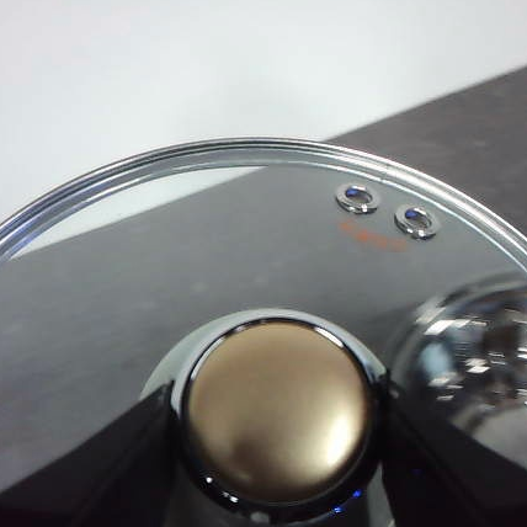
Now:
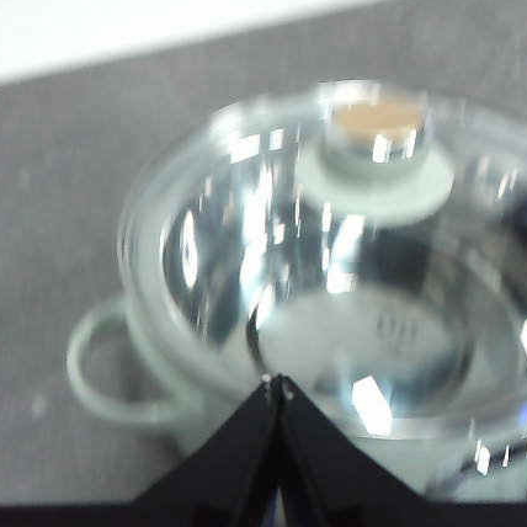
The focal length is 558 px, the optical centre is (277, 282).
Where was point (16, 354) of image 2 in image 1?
hidden
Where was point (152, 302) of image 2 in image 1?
hidden
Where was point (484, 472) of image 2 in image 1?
out of view
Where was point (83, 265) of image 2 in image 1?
hidden
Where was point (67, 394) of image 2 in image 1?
hidden
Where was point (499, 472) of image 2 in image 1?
out of view
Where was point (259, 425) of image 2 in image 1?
on the gripper
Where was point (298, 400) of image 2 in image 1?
on the gripper
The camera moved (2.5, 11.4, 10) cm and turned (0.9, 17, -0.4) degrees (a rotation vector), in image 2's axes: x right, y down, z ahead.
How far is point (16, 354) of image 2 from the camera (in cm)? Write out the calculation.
Match in image 1: hidden, so can't triangulate
Depth ≈ 39.5 cm
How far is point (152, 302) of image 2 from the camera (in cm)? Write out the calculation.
Match in image 1: hidden, so can't triangulate
Depth ≈ 24.5 cm
